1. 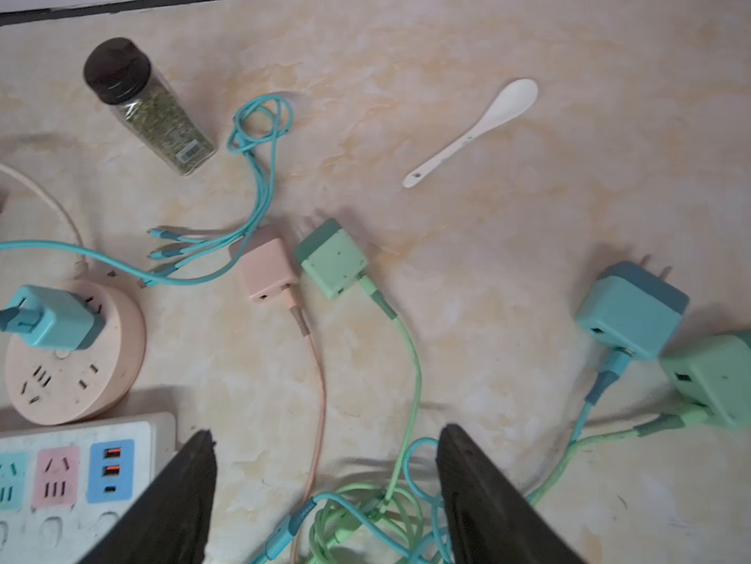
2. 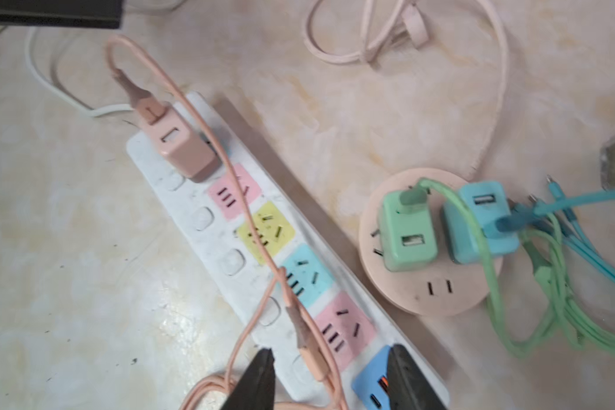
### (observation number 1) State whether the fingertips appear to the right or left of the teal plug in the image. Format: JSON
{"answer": "right"}

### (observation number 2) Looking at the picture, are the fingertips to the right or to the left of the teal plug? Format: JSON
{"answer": "left"}

